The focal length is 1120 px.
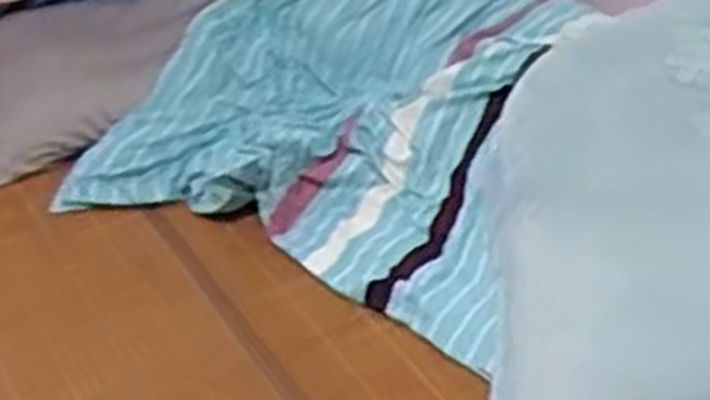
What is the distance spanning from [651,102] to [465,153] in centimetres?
31.8

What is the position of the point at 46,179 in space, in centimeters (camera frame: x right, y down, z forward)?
(-46.8, -3.4, 180.9)

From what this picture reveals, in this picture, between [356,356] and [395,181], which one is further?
[395,181]

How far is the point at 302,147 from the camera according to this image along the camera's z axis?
158.8 centimetres

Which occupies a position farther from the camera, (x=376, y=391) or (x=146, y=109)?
(x=146, y=109)

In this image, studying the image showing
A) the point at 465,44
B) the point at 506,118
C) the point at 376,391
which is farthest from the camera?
the point at 465,44

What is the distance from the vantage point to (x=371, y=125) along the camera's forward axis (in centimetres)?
160.9

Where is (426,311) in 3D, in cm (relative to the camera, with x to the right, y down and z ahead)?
(8.9, 13.8, 140.8)

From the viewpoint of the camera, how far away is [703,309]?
1131mm

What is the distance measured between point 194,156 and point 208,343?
0.32 meters

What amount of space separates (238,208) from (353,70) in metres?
0.31

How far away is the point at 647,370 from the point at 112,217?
845 mm

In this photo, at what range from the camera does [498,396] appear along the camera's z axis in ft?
4.09

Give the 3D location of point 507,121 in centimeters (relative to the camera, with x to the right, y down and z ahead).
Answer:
(20.4, -10.4, 148.7)

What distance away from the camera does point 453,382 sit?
4.371ft

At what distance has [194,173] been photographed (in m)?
1.66

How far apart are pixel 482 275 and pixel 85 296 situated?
0.56m

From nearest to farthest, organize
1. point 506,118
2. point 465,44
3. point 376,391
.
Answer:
point 376,391, point 506,118, point 465,44

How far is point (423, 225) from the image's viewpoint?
151.6 cm

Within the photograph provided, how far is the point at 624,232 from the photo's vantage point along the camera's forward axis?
1221 mm

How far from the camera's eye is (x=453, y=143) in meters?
1.57

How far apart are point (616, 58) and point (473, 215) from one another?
27.9cm

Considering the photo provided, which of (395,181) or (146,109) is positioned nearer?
(395,181)
